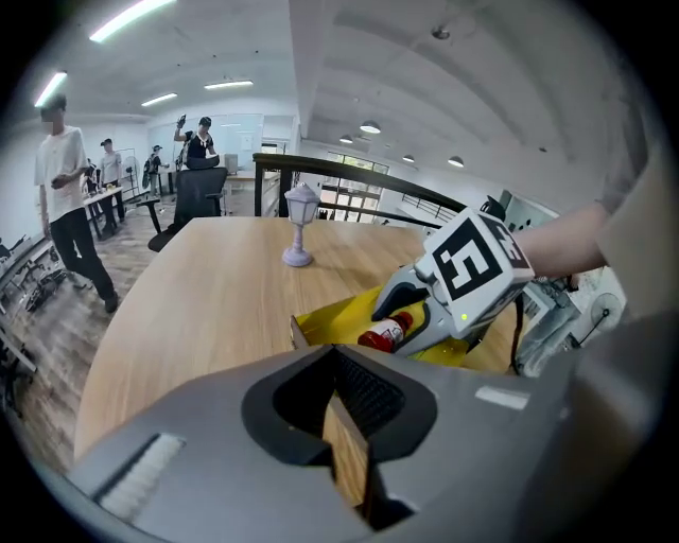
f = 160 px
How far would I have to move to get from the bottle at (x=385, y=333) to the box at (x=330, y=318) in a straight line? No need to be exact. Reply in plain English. The distance is about 98 millimeters.
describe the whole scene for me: A wrist or hand-held gripper camera looks over a wooden table in a bright, open workspace. A second gripper with a black and white marker cube is reaching into a yellow box around a red item, with a small pale purple lamp standing nearby. Several people and an office chair are in the background.
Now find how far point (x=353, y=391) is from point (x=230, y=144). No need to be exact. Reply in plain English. Best guess: 5784 millimeters.
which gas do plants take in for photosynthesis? carbon dioxide
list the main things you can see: table, small lamp, yellow box, red item, grippers, office chair, people, fan
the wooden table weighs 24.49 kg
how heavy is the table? 24.49 kg
